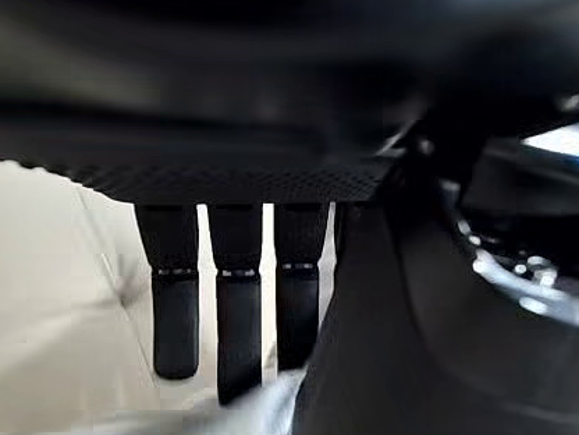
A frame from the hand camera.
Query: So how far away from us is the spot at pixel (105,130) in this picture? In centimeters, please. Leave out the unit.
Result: 6.2
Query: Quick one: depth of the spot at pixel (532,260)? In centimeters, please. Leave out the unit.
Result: 6.1
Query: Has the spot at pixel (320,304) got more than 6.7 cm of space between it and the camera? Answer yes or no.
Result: Yes.
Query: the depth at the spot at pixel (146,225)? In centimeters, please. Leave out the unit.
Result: 12.8
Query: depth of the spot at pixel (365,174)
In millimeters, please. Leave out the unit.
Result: 78
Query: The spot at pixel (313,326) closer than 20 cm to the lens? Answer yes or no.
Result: Yes.
